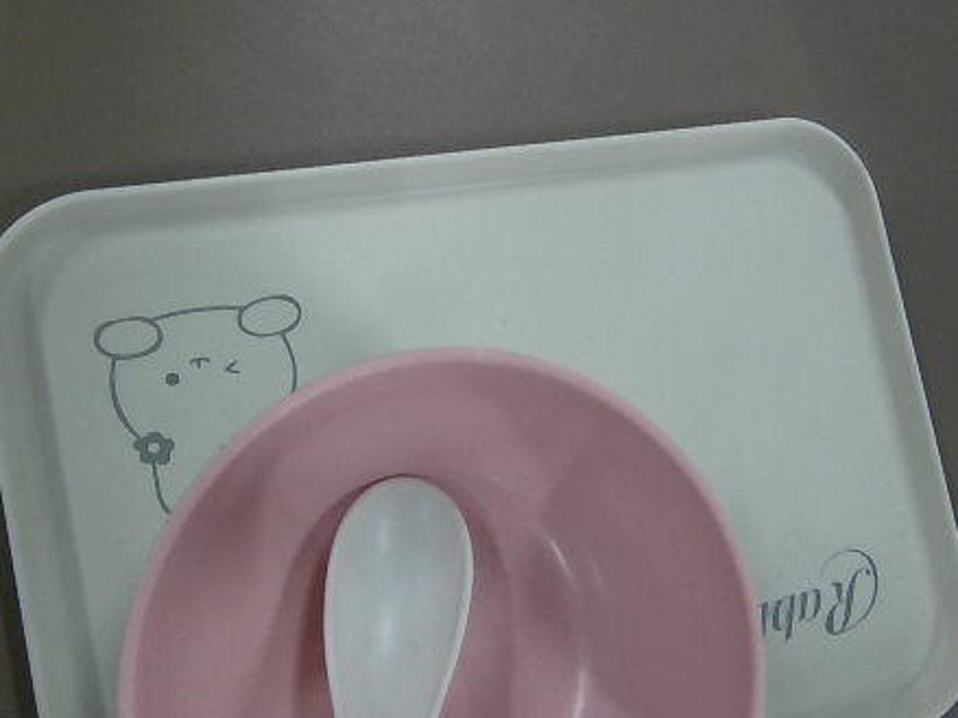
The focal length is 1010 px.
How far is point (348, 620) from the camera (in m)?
0.259
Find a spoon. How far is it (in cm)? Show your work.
Location: (398, 583)
Endpoints: (326, 660), (451, 678)
Size in pixels = √((451 - 326)² + (678 - 660)²) = 126 px
Physical size ≈ 3.2 cm
Distance = focal length · physical size / size in pixels = 1010 · 3.2 / 126 = 25.7 cm
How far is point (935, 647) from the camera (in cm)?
37.1
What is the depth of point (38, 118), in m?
0.300
